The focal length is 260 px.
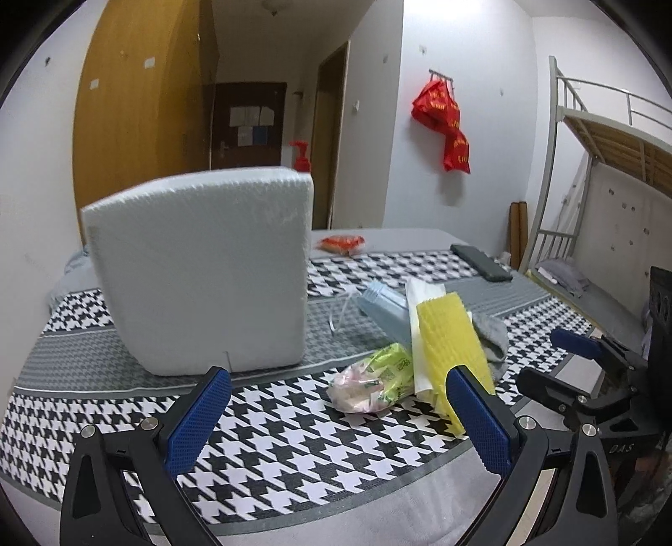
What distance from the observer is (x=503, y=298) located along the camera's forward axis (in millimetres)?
381

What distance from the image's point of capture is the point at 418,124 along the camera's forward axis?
1239 mm

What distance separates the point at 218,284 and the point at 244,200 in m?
0.06

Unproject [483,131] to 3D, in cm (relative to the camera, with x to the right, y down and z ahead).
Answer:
(105.6, -116.4, 138.7)

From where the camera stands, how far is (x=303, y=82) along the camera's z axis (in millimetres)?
2589

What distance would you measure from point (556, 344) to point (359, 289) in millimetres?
267

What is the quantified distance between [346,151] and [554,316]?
6.198ft

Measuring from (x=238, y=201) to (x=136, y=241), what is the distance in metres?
0.08

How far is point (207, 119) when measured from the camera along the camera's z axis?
2.46 meters

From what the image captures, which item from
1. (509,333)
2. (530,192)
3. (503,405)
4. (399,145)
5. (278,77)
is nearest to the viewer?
(503,405)

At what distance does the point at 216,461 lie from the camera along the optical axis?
0.14 metres

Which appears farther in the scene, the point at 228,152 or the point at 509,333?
the point at 228,152

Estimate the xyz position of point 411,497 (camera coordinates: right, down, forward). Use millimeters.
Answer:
(50, 138, 128)

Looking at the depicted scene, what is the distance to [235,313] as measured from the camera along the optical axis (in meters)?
0.18

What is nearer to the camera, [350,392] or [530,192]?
[350,392]

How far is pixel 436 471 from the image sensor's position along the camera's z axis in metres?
0.14

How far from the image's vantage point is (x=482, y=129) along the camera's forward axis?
138.1cm

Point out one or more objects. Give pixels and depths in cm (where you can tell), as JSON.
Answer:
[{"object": "metal bunk bed", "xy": [605, 139]}, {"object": "houndstooth-covered table", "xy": [294, 420], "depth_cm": 18.2}]
